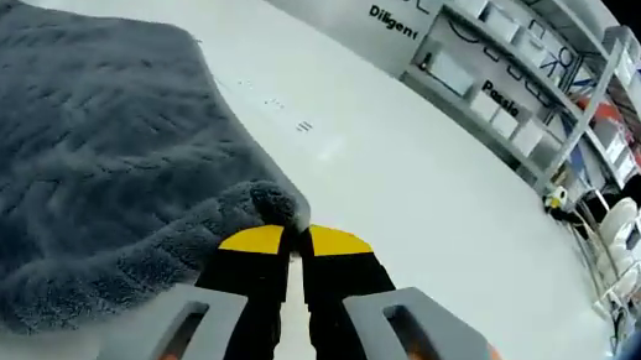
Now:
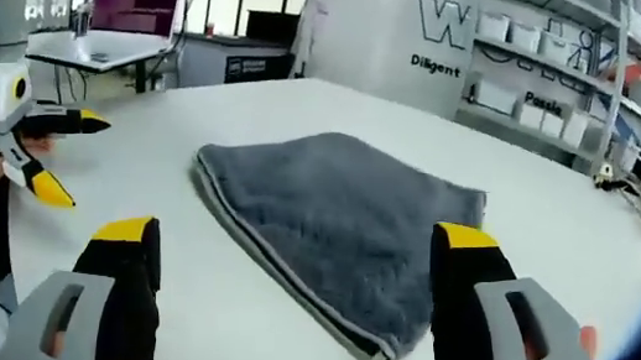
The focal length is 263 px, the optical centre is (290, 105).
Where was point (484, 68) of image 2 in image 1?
[447, 41]
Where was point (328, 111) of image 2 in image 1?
[207, 8]
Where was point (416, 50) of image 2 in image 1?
[378, 1]
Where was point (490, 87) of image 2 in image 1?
[447, 61]
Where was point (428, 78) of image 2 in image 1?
[383, 32]
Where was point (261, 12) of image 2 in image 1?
out of view
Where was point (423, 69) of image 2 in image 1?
[381, 23]
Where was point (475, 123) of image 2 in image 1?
[422, 91]
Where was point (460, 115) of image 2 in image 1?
[407, 78]
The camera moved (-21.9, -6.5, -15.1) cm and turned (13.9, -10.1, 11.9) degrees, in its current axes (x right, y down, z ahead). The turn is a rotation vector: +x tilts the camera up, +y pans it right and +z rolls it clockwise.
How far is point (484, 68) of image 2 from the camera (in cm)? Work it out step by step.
Same point in image 1: (447, 41)
Lens distortion: too large to triangulate
Estimated depth ≈ 200.2 cm
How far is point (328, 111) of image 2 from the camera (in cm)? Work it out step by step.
Same point in image 1: (207, 8)
Lens distortion: too large to triangulate
Estimated depth ≈ 73.8 cm
